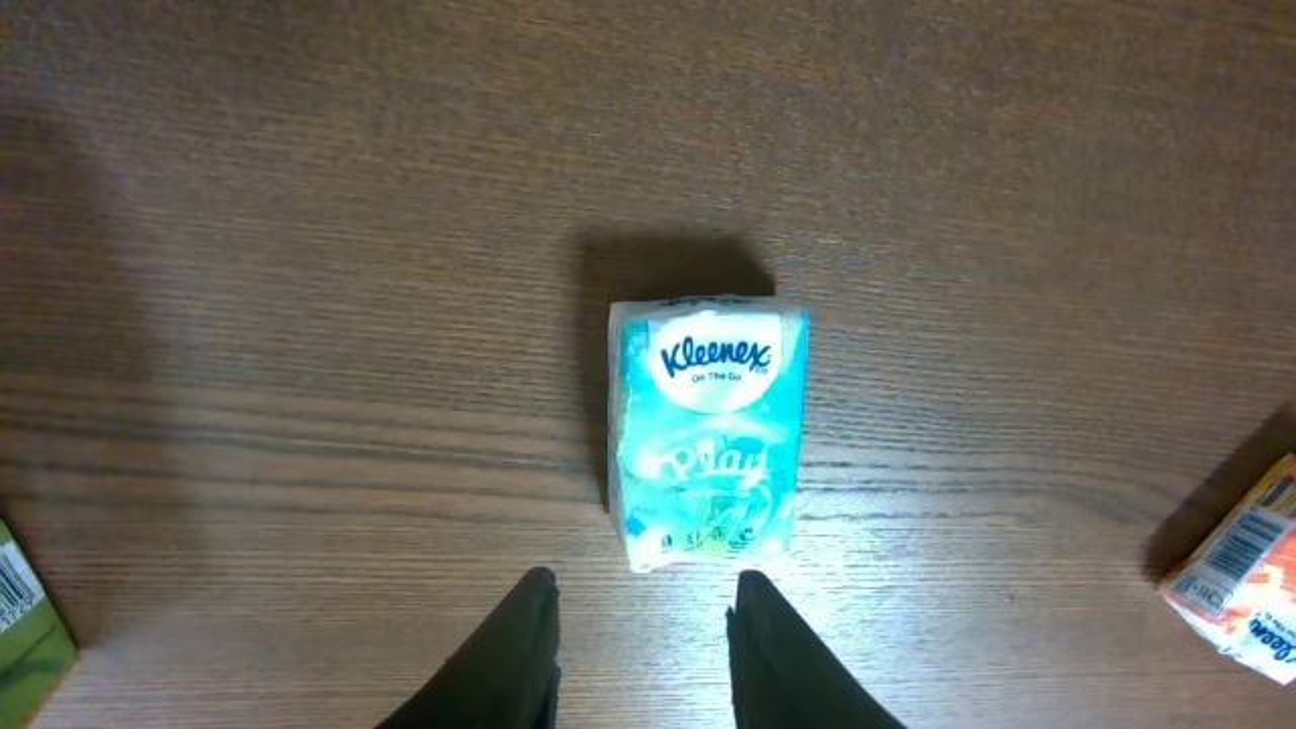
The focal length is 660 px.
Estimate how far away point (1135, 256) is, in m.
0.221
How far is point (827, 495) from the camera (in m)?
0.227
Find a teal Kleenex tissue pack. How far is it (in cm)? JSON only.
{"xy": [707, 430], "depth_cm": 17.8}
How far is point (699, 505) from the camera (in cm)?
18.5
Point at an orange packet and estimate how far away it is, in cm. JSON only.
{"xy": [1240, 568], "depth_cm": 24.4}
